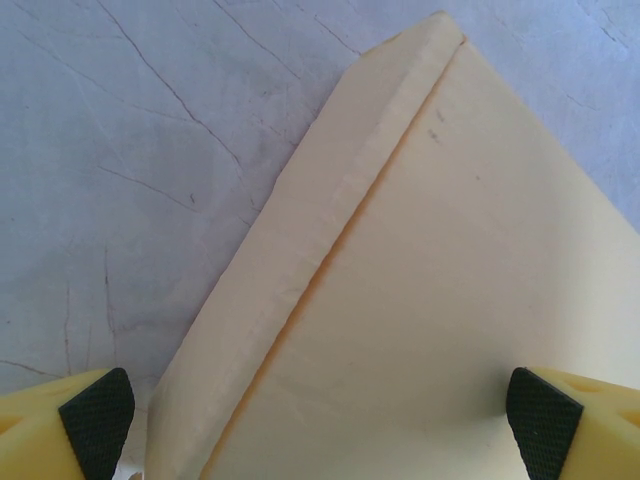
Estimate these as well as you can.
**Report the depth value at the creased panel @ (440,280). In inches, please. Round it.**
3 in.

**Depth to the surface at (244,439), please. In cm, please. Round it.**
7 cm.

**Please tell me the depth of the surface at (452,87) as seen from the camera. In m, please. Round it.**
0.08 m.

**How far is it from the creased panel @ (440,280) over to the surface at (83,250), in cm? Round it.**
8 cm.

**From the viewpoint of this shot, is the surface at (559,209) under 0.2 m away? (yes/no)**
Yes.

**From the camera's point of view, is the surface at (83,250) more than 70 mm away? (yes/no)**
Yes.

